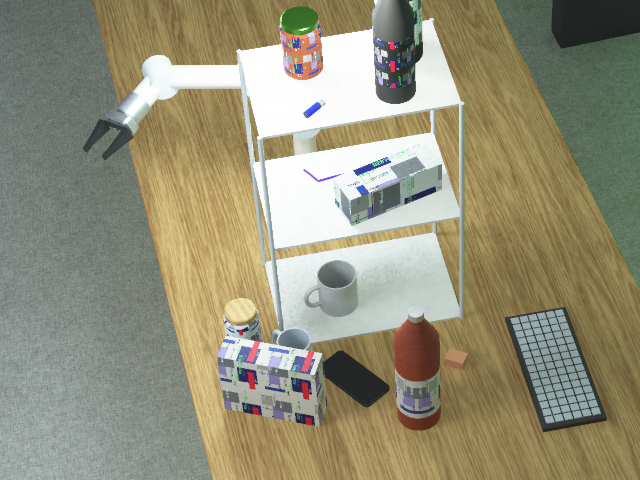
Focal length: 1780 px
Depth of the spot at pixel (x=387, y=469) from the viewer?
=> 3.49 m
what is distance of the box at (x=388, y=183) to the camera
=> 3.50 m
Would the spot at pixel (x=11, y=304) be farther from the viewpoint than the keyboard at (x=555, y=369)?
=> yes
